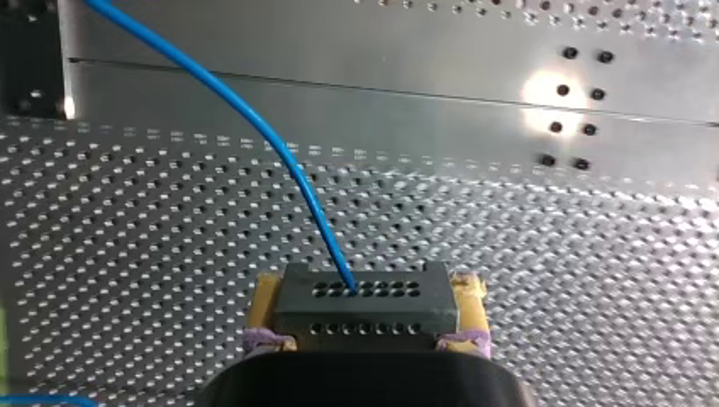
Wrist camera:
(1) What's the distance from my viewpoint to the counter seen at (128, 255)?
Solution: Approx. 18.8 in
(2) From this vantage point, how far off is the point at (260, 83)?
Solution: Approx. 16.9 in
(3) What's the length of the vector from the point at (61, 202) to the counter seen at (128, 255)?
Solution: Approx. 2.9 in
